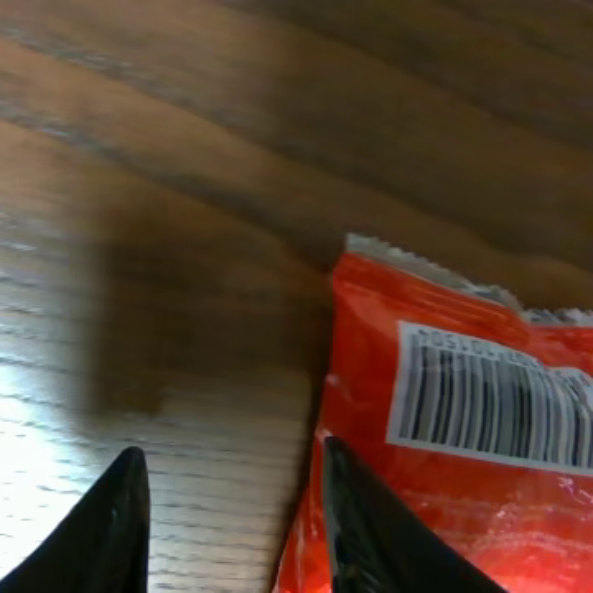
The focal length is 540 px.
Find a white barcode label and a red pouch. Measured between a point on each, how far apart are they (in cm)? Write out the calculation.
White barcode label: at (496, 409), depth: about 10.3 cm
Red pouch: at (550, 427), depth: about 10.5 cm
Difference across the image: about 1.3 cm
Depth difference = 10.5 - 10.3 = 0.2 cm
Distance = sqrt(difference across the image^2 + depth difference^2) = sqrt(1.3^2 + 0.2^2) = 1.3 cm
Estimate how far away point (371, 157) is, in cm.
11.2
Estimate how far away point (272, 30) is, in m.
0.105
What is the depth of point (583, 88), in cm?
11.8
